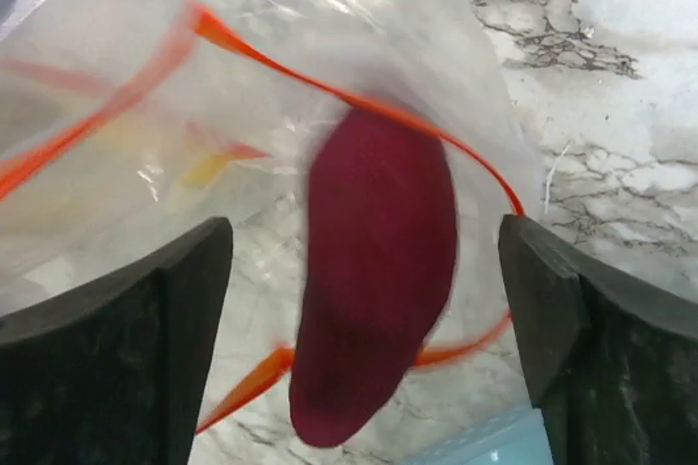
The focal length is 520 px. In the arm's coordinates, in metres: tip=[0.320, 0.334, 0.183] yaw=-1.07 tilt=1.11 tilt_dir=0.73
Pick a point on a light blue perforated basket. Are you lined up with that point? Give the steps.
Light blue perforated basket: pixel (509, 445)
Going straight down, the gripper lands at: (491, 240)
Error right in the image: about 0.005 m
Error up in the image: about -0.110 m
Image right, in the arm's axes = (cos(yaw), sin(yaw)) = (cos(-1.07), sin(-1.07)) = (0.480, -0.877)
Image up, in the arm's axes = (-sin(yaw), cos(yaw)) = (0.877, 0.480)
Move = error right * image right + error up * image up = 0.005 * (0.480, -0.877) + (-0.110) * (0.877, 0.480) = (-0.094, -0.057) m
Target = tip + move = (0.320, 0.334) + (-0.094, -0.057) = (0.226, 0.277) m
Distance to move = sqrt((-0.094)^2 + (-0.057)^2) = 0.110 m
Lined up (within 0.02 m)? 0.110 >= 0.02, so no
